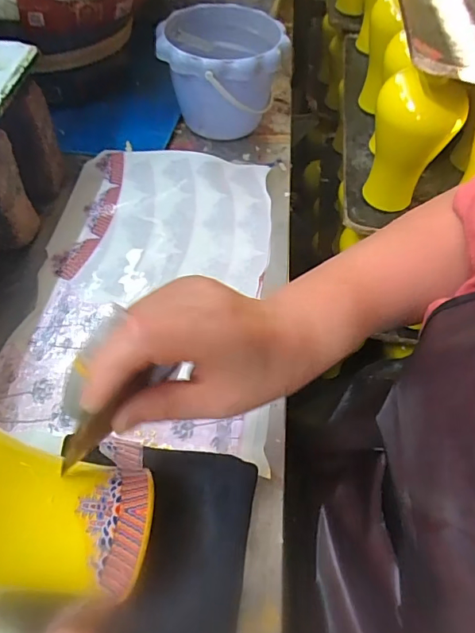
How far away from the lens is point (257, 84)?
0.54 meters

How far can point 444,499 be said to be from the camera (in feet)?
0.70

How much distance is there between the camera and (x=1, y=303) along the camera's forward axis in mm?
441

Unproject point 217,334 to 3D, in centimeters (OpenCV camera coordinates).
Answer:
(-0.9, 0.8, 21.1)

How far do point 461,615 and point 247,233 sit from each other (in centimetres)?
40.0

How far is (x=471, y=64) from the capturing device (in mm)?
451

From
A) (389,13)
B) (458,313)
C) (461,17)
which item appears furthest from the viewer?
(389,13)

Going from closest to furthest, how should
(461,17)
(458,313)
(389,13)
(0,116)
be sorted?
(458,313) < (0,116) < (461,17) < (389,13)

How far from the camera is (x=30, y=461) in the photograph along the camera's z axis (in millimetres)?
236

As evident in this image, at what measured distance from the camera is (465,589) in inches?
7.68

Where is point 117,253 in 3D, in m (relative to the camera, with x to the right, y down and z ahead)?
(-0.127, -0.066, 0.488)

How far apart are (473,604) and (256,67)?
52.9 cm

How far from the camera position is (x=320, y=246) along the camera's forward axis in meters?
1.01

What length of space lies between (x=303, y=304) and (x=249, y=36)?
49.3cm

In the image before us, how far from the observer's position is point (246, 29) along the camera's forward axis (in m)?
0.60

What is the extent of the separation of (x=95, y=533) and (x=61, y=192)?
414 mm

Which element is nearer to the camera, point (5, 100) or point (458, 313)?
point (458, 313)

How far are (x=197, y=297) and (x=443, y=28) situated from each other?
1.593 ft

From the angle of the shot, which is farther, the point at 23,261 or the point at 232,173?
the point at 232,173

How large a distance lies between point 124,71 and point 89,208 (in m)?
0.23

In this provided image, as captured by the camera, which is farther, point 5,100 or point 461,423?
point 5,100

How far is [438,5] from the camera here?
540 millimetres

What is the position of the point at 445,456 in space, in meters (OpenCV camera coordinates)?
(0.100, 0.067, 0.219)
